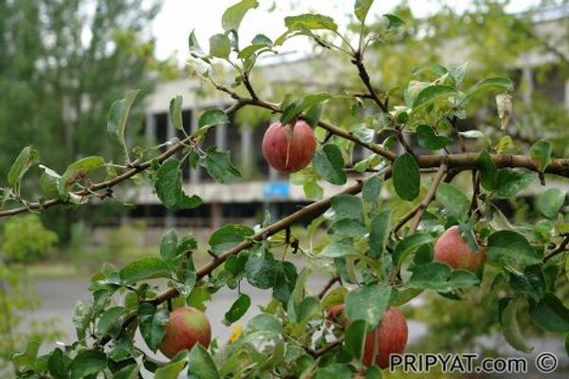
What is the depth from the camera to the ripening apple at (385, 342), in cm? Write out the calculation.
Opposite edges: (404, 316), (363, 363)
True size parallel to the image plane: about 6.0 cm
Apparent size = sqrt((404 - 363)^2 + (363 - 316)^2) = 62 px
Focal length: about 740 px
Depth = focal length * true size / apparent size = 740 * 6.0 / 62 = 71.6 cm
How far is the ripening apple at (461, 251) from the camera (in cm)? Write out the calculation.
Opposite edges: (439, 236), (478, 269)
True size parallel to the image plane: about 5.5 cm
Apparent size = sqrt((478 - 439)^2 + (269 - 236)^2) = 51 px
Depth = focal length * true size / apparent size = 740 * 5.5 / 51 = 79.8 cm
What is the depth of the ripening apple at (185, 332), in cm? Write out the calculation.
Opposite edges: (161, 339), (211, 339)
True size parallel to the image plane: about 5.8 cm
Apparent size = 211 - 161 = 50 px
Depth = focal length * true size / apparent size = 740 * 5.8 / 50 = 85.8 cm
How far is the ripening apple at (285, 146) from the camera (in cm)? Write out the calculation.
Opposite edges: (261, 145), (316, 145)
True size parallel to the image plane: about 6.4 cm
Apparent size = 316 - 261 = 55 px
Depth = focal length * true size / apparent size = 740 * 6.4 / 55 = 86.1 cm
